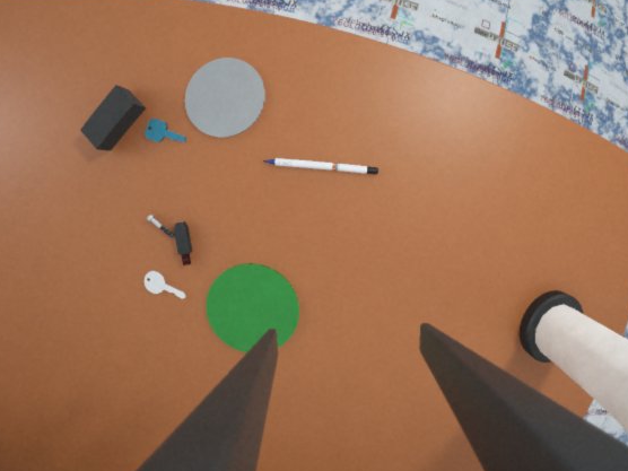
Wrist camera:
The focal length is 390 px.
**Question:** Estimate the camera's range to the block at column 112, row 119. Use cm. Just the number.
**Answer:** 35.5

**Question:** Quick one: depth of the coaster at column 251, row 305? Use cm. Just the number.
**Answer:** 41.2

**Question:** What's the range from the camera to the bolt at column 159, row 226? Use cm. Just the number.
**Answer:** 39.6

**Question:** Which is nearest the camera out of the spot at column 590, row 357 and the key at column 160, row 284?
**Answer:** spot at column 590, row 357

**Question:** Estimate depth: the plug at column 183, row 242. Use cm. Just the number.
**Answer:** 39.3

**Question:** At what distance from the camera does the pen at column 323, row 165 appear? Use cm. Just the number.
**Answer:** 38.7

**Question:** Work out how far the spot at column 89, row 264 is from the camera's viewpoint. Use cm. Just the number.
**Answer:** 41.1

